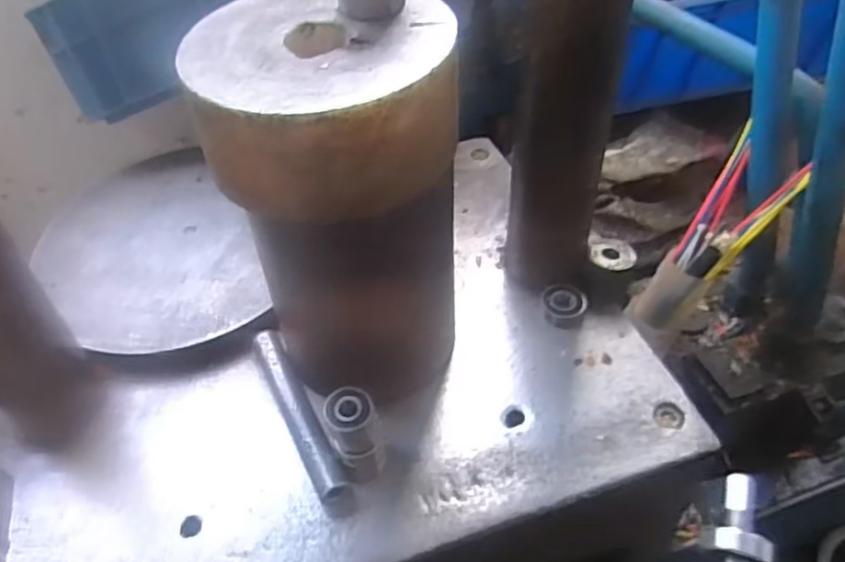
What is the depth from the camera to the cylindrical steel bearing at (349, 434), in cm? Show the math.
Opposite edges: (335, 390), (375, 476)
True span across the line of sight ≈ 6.2 cm
Apparent span = sqrt((375 - 335)^2 + (476 - 390)^2) = 95 px
Focal length ≈ 650 px
Depth = focal length * true span / apparent span = 650 * 6.2 / 95 = 42.4 cm
